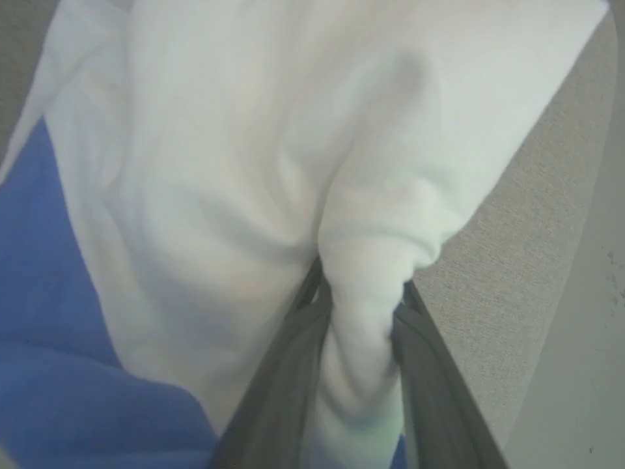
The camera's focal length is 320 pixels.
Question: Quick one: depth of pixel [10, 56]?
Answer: 13.2cm.

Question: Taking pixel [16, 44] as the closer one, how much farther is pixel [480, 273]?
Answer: 7.8cm.

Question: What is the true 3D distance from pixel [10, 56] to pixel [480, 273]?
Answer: 26.5cm.

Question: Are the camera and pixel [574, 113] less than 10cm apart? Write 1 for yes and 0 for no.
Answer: 0

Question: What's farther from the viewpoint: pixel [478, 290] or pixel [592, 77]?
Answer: Pixel [592, 77].

